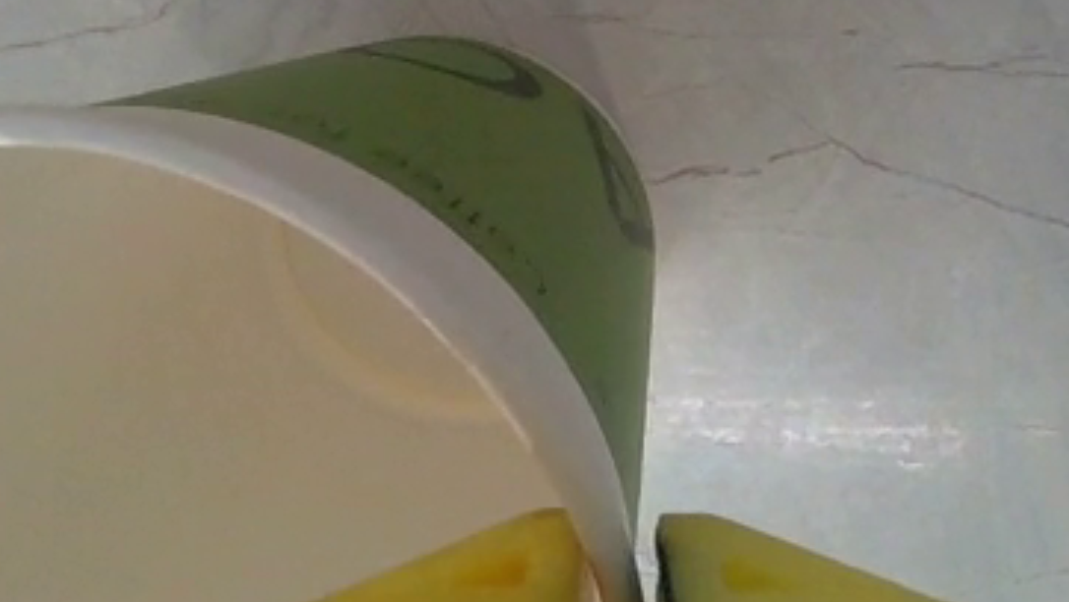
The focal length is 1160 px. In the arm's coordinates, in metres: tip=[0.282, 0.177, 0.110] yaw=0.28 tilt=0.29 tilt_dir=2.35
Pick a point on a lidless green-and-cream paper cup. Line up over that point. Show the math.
Lidless green-and-cream paper cup: at (60, 393)
Spot straight below the gripper: (625, 571)
Gap right in the image ≈ -0.070 m
Gap up in the image ≈ -0.003 m
Image right, in the arm's axes = (cos(yaw), sin(yaw)) = (cos(0.28), sin(0.28)) = (0.961, 0.276)
Image up, in the arm's axes = (-sin(yaw), cos(yaw)) = (-0.276, 0.961)
Move = gap right * image right + gap up * image up = -0.070 * (0.961, 0.276) + (-0.003) * (-0.276, 0.961) = (-0.066, -0.022) m
New position = tip + move = (0.282, 0.177) + (-0.066, -0.022) = (0.216, 0.155) m
Distance to move = sqrt((-0.066)^2 + (-0.022)^2) = 0.070 m
Lined up before the move (within 0.02 m)? 0.070 >= 0.02, so no
